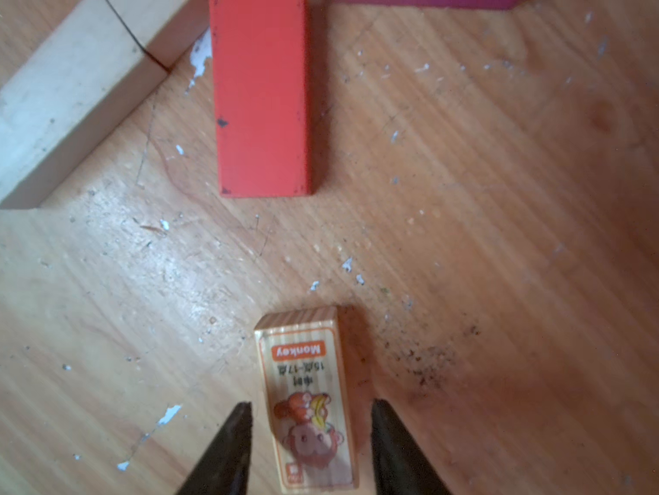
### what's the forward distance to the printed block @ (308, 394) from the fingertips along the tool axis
around 0.3 in

